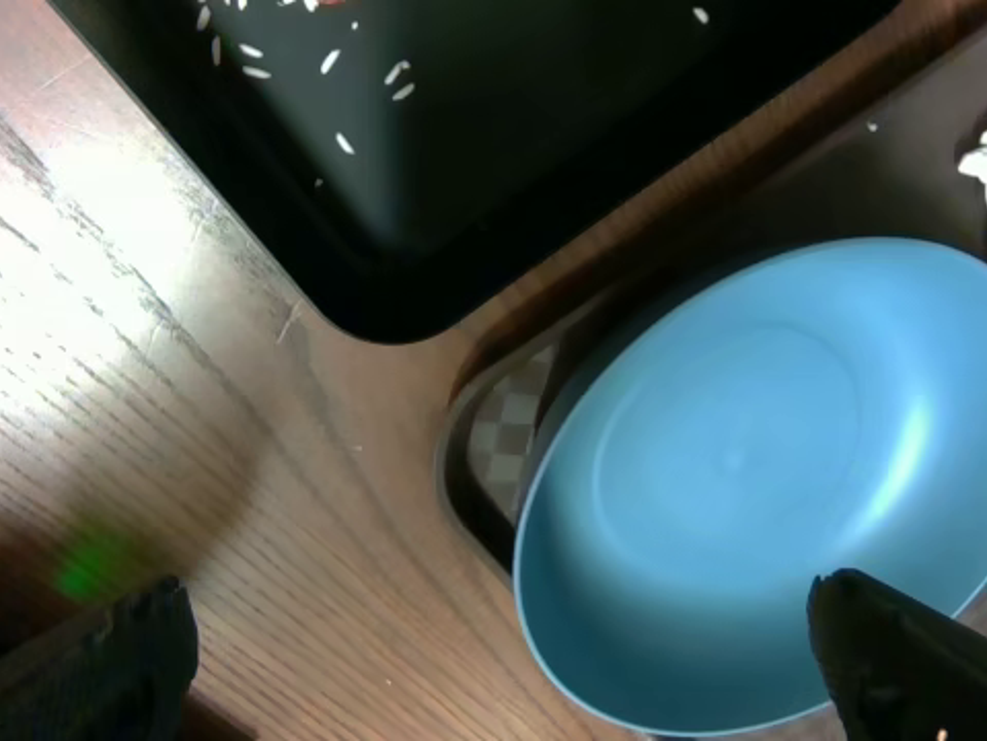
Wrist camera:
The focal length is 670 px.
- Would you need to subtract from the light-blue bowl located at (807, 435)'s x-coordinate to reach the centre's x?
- Yes
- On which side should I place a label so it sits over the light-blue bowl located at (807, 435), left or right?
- Right
